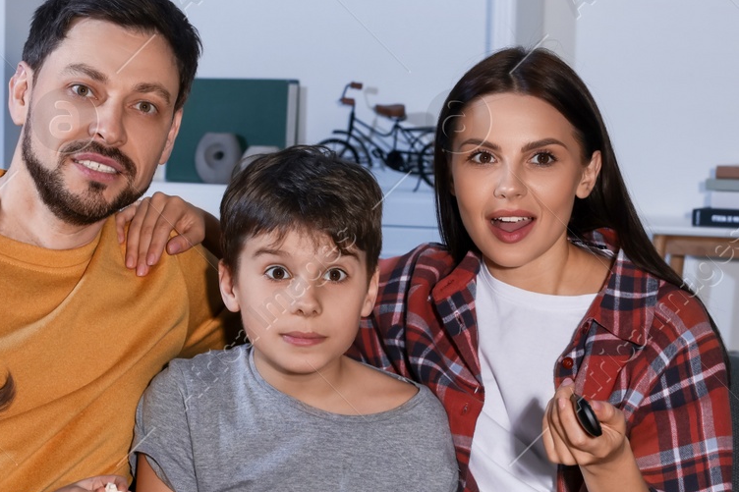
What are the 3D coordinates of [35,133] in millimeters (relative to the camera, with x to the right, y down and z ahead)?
(-419, -142, 1699)

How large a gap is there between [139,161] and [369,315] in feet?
1.20

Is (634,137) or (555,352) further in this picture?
(634,137)

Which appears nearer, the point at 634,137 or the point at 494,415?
the point at 494,415

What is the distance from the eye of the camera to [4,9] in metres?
2.71

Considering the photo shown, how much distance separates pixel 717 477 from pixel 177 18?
2.89 ft

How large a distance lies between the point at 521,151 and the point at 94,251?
0.55 meters

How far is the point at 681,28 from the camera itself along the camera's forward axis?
3.39m

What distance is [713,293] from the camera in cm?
344

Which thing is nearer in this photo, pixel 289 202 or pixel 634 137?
pixel 289 202

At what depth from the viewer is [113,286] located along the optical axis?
1.69m

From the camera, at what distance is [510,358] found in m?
1.72

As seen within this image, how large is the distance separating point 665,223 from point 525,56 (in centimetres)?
155

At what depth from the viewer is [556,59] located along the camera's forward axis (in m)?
1.75

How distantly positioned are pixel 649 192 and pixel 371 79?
74 cm

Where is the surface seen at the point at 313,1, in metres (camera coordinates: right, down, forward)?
(-0.14, -0.61, 3.46)

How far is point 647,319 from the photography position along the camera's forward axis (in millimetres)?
1681

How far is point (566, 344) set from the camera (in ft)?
5.61

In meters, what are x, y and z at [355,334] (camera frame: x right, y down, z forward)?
(-0.02, 0.11, 1.65)

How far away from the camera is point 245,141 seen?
317 cm

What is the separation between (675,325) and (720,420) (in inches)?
5.0
